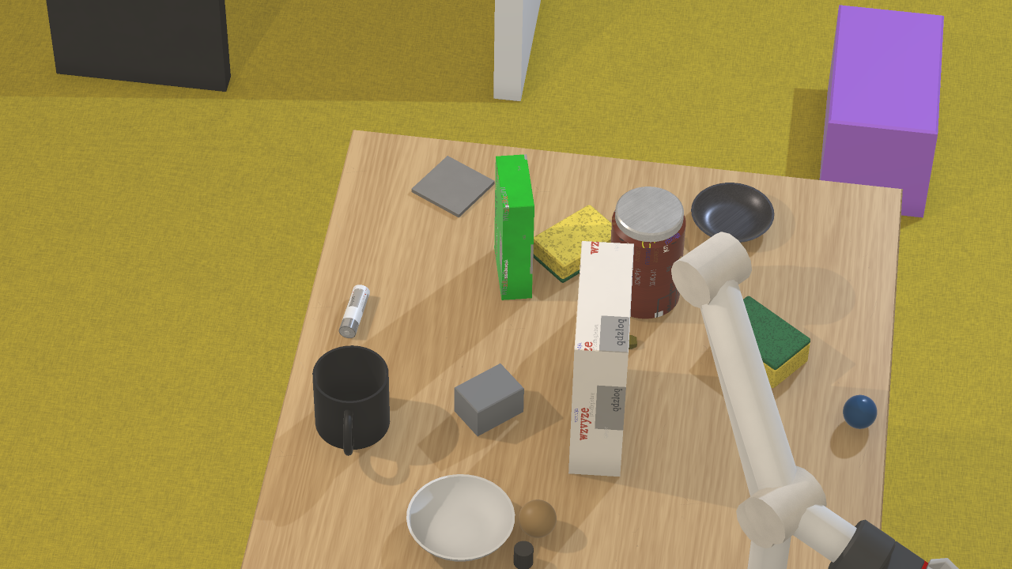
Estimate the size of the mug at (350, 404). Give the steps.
Real span ≈ 12.2 cm
Edges: (349, 345), (352, 449)
Apparent span = sqrt((352 - 349)^2 + (449 - 345)^2) = 104 px
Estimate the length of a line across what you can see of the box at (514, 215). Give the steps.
Real span ≈ 18.1 cm
Edges: (513, 299), (515, 155)
Apparent span = sqrt((515 - 513)^2 + (299 - 155)^2) = 144 px
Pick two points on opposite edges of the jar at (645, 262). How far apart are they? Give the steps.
Real span ≈ 16.3 cm
Edges: (641, 317), (651, 186)
Apparent span = sqrt((651 - 641)^2 + (317 - 186)^2) = 131 px
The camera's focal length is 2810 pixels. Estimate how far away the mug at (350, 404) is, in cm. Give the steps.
Depth = focal length * real span / apparent span = 2810 * 12.2 / 104 = 329.6 cm
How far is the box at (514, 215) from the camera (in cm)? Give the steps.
Depth = focal length * real span / apparent span = 2810 * 18.1 / 144 = 353.2 cm
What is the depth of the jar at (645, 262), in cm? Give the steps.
Depth = focal length * real span / apparent span = 2810 * 16.3 / 131 = 349.6 cm
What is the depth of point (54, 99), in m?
4.95
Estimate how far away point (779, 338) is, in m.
3.32
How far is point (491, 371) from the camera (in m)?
3.27
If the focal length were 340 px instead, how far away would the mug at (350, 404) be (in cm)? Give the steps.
Depth = focal length * real span / apparent span = 340 * 12.2 / 104 = 39.9 cm
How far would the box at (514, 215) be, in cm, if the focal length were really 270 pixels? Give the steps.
Depth = focal length * real span / apparent span = 270 * 18.1 / 144 = 33.9 cm
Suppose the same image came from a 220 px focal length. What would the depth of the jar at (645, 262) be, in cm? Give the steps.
Depth = focal length * real span / apparent span = 220 * 16.3 / 131 = 27.4 cm
